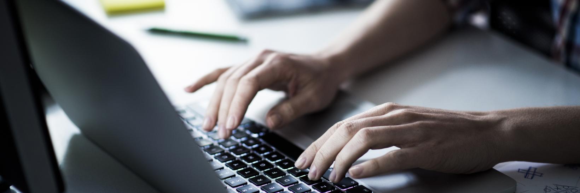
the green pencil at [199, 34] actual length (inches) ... 5.3
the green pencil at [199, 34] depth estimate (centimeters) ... 112.3
